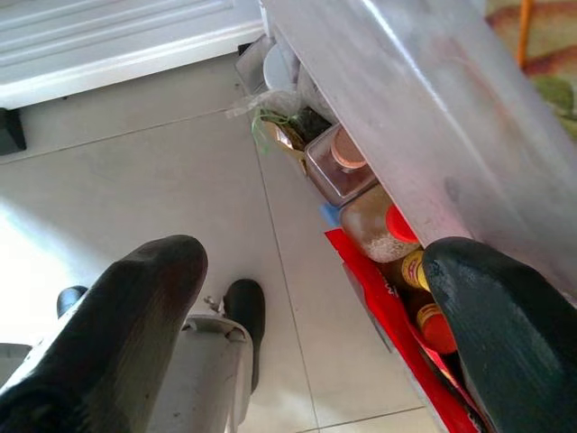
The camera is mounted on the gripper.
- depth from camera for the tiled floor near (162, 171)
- 66.3 cm
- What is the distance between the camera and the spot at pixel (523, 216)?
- 8.3 cm
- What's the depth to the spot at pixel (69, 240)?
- 66.4 cm
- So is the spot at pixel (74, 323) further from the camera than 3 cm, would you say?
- yes
